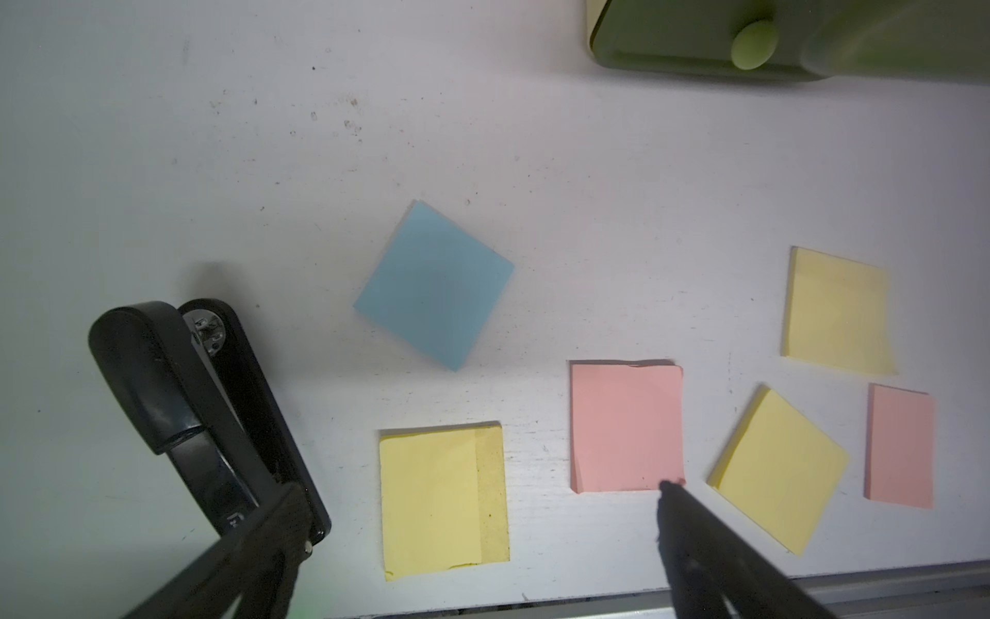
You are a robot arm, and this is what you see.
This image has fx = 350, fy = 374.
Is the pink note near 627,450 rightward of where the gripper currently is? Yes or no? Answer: Yes.
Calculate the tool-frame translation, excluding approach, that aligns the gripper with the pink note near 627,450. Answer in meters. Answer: 0.091 m right; 0.095 m down.
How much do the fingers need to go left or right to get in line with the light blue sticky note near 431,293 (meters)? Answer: 0.038 m left.
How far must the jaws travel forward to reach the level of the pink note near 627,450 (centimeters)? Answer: 10.1 cm.
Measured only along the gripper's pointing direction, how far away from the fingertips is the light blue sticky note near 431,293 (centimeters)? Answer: 14.5 cm.
